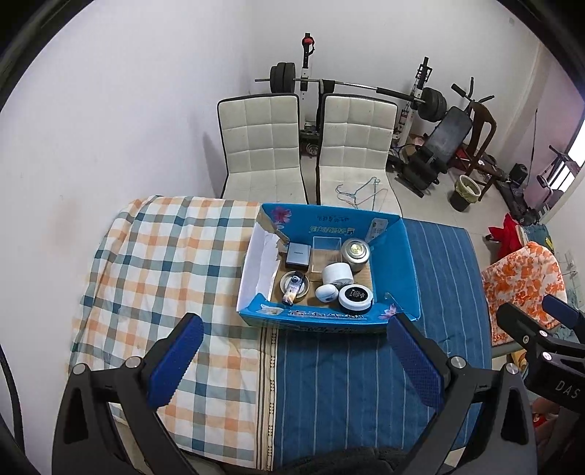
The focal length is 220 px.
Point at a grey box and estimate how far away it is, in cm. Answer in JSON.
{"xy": [298, 254], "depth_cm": 51.9}
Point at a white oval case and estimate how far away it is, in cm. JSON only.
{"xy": [325, 292], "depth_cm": 46.0}
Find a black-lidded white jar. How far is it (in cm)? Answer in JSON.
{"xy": [355, 297], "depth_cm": 45.0}
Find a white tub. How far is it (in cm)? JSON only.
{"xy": [336, 273], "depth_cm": 46.8}
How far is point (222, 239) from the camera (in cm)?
57.9
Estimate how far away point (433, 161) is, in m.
1.475
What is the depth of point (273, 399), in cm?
38.4
